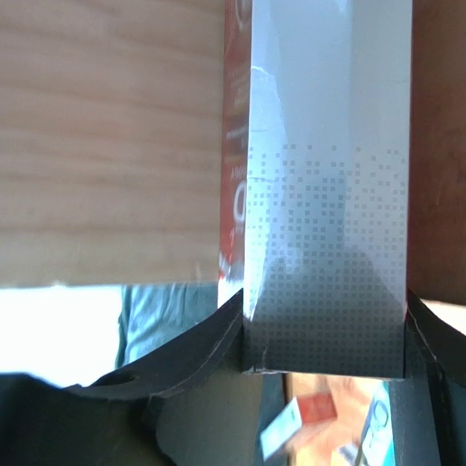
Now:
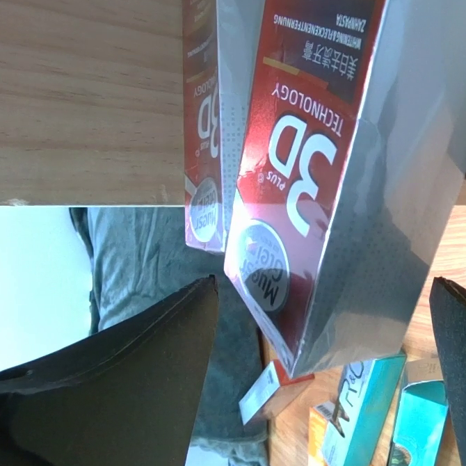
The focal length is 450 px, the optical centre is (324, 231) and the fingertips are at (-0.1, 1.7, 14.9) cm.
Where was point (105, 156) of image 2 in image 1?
[143, 238]
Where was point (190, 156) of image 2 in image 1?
[225, 236]
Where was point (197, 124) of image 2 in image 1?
[232, 206]
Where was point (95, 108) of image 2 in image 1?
[137, 191]
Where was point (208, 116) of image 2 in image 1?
[243, 201]
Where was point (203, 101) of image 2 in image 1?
[239, 186]
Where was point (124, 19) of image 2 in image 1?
[166, 101]
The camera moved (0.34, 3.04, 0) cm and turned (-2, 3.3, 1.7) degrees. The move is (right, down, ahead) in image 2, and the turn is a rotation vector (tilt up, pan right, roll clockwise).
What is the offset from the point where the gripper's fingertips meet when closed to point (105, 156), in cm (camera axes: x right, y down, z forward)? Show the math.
Same point in image 1: (143, 238)
Lens distortion: small
Corrected for the turn = (143, 238) rotated by (2, -3.3, -1.7) degrees = (112, 228)
Parallax in y = 228 - 156 = 72 px
Pixels from centre = 228 - 231 = -3 px
Depth = (focal length * move down - pixels from centre * move ahead) / parallax = (450 * 3.04 - (-3) * 0) / 72 = (1368 - 0) / 72 = 1368 / 72 = 19.0 cm
Right of the camera = (x - centre x) * depth / focal length = (105 - 324) * 19.0 / 450 = -9.2 cm
Down from the camera = (y - centre y) * depth / focal length = (156 - 231) * 19.0 / 450 = -3.2 cm
From the fingertips = (right, down, depth) - fingertips = (-9.2, -3.2, 19.0) - (-0.1, 1.7, 14.9) = (-9.1, -4.9, 4.1) cm
Between the fingers? no
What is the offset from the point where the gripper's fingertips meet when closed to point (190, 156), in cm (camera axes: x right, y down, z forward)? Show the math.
Same point in image 1: (225, 236)
Lens distortion: small
Corrected for the turn = (225, 236) rotated by (2, -3.3, -1.7) degrees = (197, 224)
Parallax in y = 224 - 156 = 68 px
Pixels from centre = 224 - 231 = -7 px
Depth = (focal length * move down - pixels from centre * move ahead) / parallax = (450 * 3.04 - (-7) * 0) / 68 = (1368 - 0) / 68 = 1368 / 68 = 20.1 cm
Right of the camera = (x - centre x) * depth / focal length = (190 - 324) * 20.1 / 450 = -6.0 cm
Down from the camera = (y - centre y) * depth / focal length = (156 - 231) * 20.1 / 450 = -3.4 cm
From the fingertips = (right, down, depth) - fingertips = (-6.0, -3.4, 20.1) - (-0.1, 1.7, 14.9) = (-5.9, -5.1, 5.2) cm
Between the fingers? no
